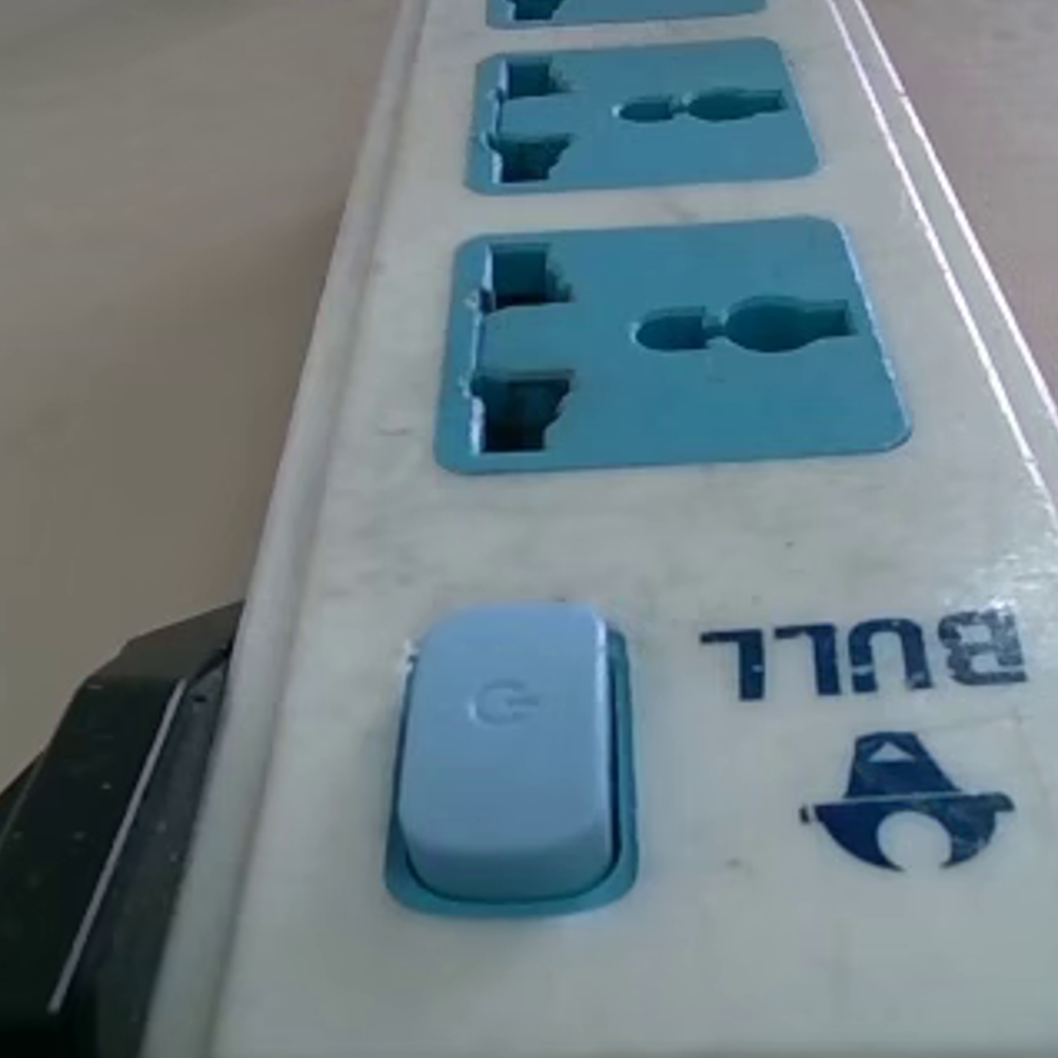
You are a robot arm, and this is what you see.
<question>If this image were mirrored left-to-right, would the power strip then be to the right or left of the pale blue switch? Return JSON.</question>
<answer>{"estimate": "left"}</answer>
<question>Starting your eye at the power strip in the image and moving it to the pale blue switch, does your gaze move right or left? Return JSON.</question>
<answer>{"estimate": "left"}</answer>
